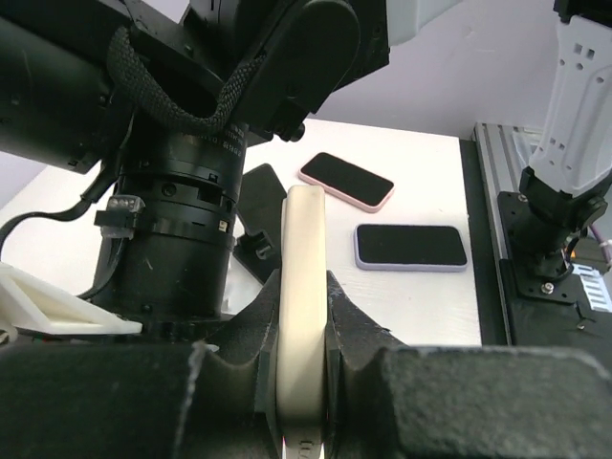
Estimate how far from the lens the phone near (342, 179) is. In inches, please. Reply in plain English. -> The depth is 23.9 inches.
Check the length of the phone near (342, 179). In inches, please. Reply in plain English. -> It's 5.9 inches long.
